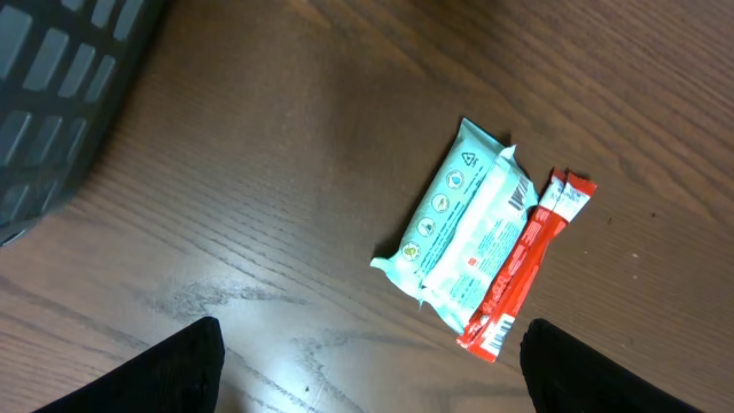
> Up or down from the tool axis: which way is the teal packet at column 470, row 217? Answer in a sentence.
It's down.
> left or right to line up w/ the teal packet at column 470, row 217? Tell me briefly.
The teal packet at column 470, row 217? right.
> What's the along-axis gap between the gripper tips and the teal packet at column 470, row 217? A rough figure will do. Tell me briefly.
154 mm in the pointing direction.
